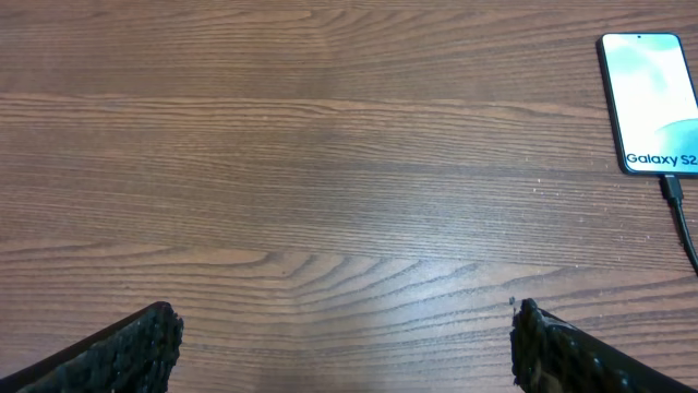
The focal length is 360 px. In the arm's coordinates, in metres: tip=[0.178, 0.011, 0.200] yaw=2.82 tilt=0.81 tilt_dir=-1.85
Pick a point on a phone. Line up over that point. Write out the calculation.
Phone: pixel (650, 92)
Spot straight below the gripper: (360, 326)
Error right in the image ≈ 0.285 m
Error up in the image ≈ 0.217 m
Image right, in the arm's axes = (cos(yaw), sin(yaw)) = (cos(2.82), sin(2.82)) = (-0.949, 0.316)
Image up, in the arm's axes = (-sin(yaw), cos(yaw)) = (-0.316, -0.949)
Move = error right * image right + error up * image up = 0.285 * (-0.949, 0.316) + 0.217 * (-0.316, -0.949) = (-0.339, -0.116) m
Target = tip + move = (0.178, 0.011) + (-0.339, -0.116) = (-0.161, -0.105) m
Length of the move = sqrt((-0.339)^2 + (-0.116)^2) = 0.358 m
Lined up before moving (within 0.02 m)? 0.358 >= 0.02, so no
